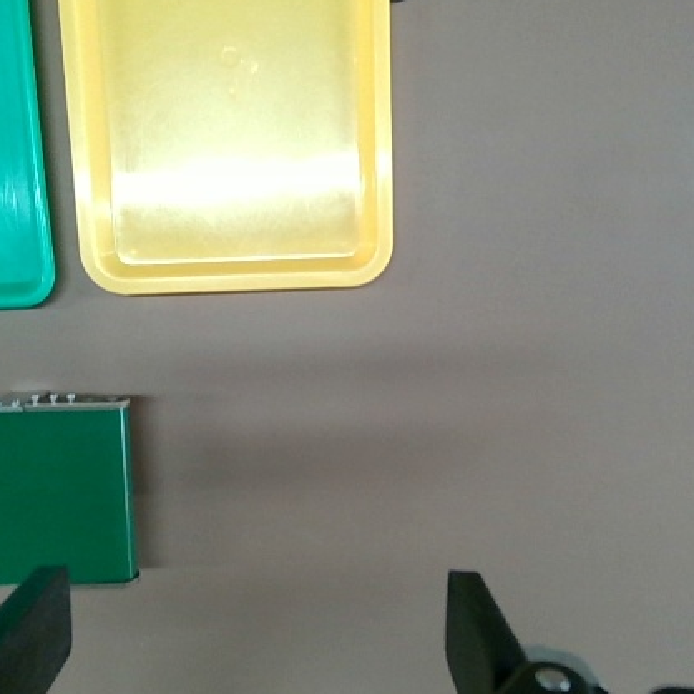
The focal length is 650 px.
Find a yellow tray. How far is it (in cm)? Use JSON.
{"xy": [229, 72], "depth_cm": 54.5}
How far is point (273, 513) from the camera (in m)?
0.601
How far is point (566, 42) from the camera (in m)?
0.552
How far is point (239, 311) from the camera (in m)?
0.573
